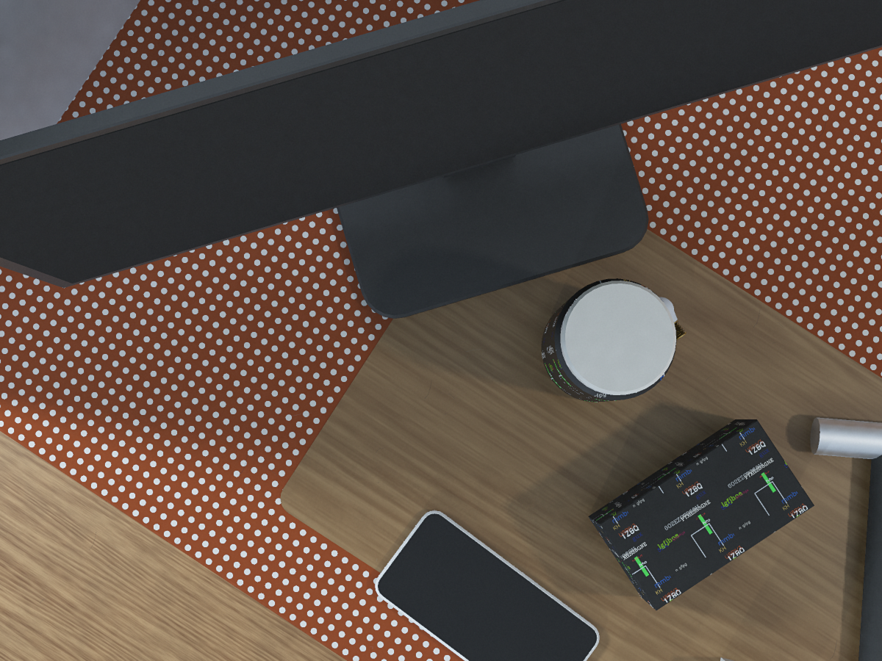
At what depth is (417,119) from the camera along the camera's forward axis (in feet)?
2.540

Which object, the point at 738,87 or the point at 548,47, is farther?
the point at 738,87

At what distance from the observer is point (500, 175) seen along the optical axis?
1054mm

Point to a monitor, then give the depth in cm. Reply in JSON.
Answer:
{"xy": [409, 136], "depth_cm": 81.3}

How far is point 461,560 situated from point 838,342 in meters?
0.322

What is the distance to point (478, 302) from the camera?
1.058 m

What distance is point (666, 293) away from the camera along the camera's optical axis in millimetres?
1058

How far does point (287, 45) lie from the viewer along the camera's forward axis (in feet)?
3.511

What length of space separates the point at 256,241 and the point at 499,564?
0.979ft

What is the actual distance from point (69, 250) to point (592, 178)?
1.297ft

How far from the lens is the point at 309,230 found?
106.2cm

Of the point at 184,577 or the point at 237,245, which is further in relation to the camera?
the point at 184,577

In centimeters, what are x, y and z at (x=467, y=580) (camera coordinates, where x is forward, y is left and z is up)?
(103.7, -1.9, -18.2)

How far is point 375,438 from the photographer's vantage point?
1.052 metres

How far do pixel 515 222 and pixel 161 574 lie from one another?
3.044 feet

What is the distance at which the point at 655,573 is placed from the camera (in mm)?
972

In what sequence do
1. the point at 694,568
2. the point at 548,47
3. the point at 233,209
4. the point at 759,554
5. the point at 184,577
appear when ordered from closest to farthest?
1. the point at 548,47
2. the point at 233,209
3. the point at 694,568
4. the point at 759,554
5. the point at 184,577

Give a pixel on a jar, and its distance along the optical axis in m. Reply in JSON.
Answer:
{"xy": [609, 341], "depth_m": 0.908}

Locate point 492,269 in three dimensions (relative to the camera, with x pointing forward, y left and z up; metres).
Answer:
(1.049, -0.038, 0.045)
